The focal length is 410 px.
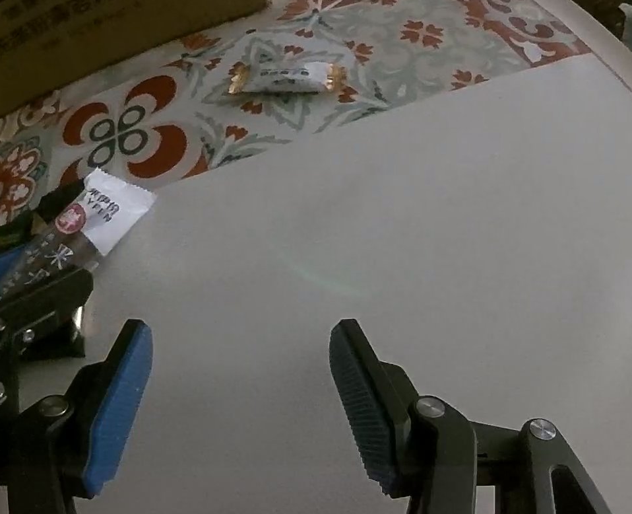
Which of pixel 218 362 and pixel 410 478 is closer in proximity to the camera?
pixel 410 478

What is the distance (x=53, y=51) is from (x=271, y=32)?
0.145 m

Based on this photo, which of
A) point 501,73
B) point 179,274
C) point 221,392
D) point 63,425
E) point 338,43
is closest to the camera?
point 63,425

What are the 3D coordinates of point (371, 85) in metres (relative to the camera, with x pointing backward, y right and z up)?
(-0.189, 0.030, 0.084)

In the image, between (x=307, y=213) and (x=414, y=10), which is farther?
(x=414, y=10)

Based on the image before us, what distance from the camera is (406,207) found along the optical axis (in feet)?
0.518

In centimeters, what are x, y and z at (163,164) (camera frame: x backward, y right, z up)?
(-18.0, -7.2, 4.4)

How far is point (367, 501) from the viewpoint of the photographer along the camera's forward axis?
0.114m

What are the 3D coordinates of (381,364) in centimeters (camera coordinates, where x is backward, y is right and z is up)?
(-10.0, 1.7, -2.7)

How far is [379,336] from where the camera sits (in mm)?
137

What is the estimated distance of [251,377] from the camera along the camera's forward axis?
5.31 inches

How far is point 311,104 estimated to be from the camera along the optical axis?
187mm

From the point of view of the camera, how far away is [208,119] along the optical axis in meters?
0.190

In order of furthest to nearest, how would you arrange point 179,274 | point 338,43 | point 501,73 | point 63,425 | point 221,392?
point 338,43
point 501,73
point 179,274
point 221,392
point 63,425

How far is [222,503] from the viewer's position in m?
0.116

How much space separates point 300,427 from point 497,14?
256 millimetres

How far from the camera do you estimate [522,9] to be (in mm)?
211

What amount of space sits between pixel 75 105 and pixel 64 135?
0.028 metres

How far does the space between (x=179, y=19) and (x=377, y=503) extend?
27.1cm

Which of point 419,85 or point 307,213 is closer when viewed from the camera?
point 307,213

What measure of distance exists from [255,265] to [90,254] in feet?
0.224

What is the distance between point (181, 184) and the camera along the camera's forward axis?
174 millimetres

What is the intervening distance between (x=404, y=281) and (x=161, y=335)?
91 mm
